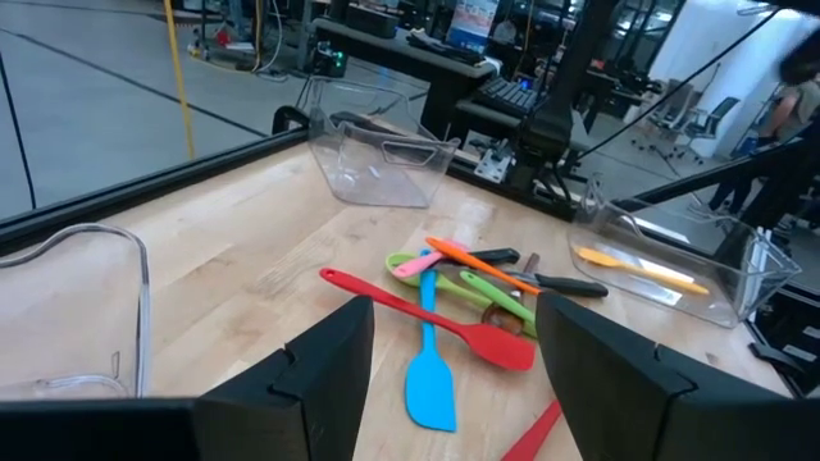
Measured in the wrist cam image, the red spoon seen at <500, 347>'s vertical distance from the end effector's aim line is 163 millimeters down.
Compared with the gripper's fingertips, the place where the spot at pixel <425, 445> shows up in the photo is lower.
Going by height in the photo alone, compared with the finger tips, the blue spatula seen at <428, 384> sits lower.
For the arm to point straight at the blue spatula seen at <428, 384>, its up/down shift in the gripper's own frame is 166 millimeters down.
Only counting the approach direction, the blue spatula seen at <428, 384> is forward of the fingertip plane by 169 millimeters.
